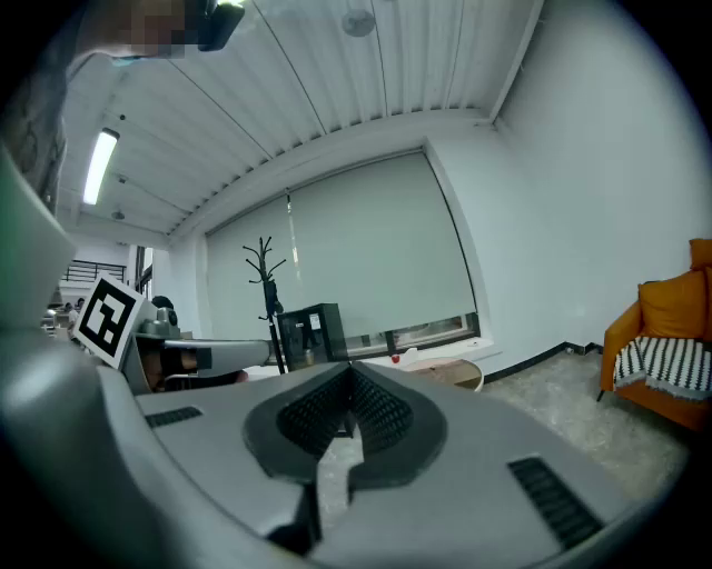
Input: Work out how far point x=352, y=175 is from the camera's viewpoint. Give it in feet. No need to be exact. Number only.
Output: 6
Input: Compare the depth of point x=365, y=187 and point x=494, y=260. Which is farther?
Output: point x=365, y=187
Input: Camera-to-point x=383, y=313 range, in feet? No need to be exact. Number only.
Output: 5
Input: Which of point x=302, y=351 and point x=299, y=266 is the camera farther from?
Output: point x=299, y=266
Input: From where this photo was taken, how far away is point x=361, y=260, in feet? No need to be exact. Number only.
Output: 5
